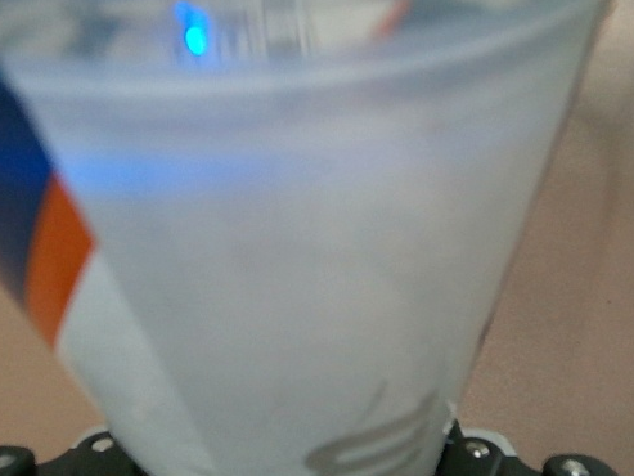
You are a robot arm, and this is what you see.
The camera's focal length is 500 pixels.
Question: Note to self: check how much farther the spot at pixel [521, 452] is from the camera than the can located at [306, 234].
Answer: Looks like 4.4 centimeters.

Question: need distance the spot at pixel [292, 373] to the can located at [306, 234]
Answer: It's about 5.1 centimeters.

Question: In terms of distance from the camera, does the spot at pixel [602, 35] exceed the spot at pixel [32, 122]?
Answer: yes

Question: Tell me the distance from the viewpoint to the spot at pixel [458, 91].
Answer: It's about 25.7 centimeters away.

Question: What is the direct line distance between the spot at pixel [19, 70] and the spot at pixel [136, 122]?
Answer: roughly 6.2 centimeters

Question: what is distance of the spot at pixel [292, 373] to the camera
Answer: Roughly 12.4 centimeters from the viewpoint.

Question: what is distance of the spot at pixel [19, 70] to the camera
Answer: It's 20.0 centimeters away.

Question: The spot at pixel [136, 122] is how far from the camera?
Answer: Estimated at 18.1 centimeters.

